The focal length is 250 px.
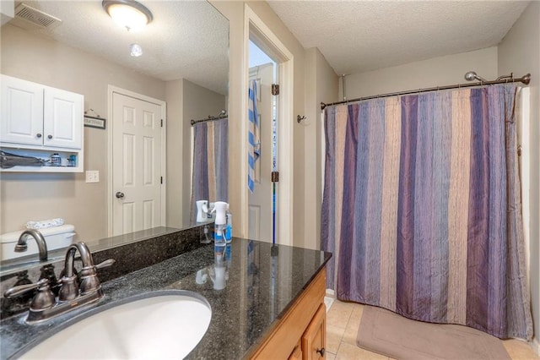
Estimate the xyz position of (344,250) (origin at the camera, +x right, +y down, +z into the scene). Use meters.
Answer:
(0.66, 0.62, 2.19)

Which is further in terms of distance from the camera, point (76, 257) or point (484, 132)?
point (484, 132)

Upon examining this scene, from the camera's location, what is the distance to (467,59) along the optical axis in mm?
2338

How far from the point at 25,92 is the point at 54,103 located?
0.06m

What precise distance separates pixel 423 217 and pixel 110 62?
2.14m

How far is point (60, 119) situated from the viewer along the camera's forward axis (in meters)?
0.70

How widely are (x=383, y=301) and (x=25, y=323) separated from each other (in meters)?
2.20

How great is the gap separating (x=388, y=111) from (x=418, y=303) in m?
1.52

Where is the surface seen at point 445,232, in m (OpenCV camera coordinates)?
(1.33, 0.40, 1.86)

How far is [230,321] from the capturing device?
56cm

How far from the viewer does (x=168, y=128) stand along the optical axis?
1.04 m

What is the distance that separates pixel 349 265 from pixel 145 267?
5.86ft

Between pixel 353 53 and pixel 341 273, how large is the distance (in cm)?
204

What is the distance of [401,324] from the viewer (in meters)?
1.86

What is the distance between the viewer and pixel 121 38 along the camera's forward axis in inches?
33.5

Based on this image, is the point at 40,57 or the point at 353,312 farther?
the point at 353,312

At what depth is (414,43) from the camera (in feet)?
7.11

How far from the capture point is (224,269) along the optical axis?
34.4 inches

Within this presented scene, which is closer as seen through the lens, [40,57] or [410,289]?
[40,57]

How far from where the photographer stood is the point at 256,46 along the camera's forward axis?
1.78 metres

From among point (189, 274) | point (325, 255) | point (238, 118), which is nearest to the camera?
point (189, 274)

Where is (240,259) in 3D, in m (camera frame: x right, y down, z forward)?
(-0.12, 0.31, 0.98)

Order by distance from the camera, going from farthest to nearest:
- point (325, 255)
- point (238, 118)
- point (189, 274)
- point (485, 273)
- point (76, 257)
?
point (485, 273)
point (238, 118)
point (325, 255)
point (189, 274)
point (76, 257)
